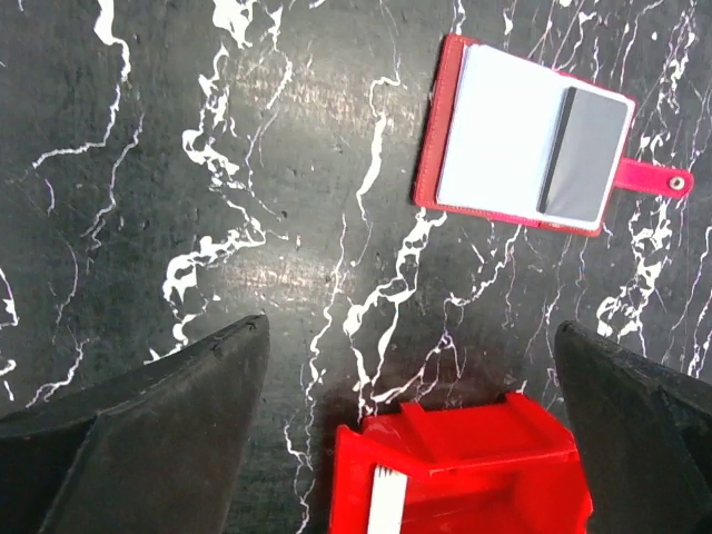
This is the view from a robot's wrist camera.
If the next step is grabbing the grey credit card at (594,116), which way, left or right in the camera image, should the gripper head? Right
If the camera were rotated 180 degrees about its viewing axis, would the grey credit card at (594,116) appear to the right of the gripper? No
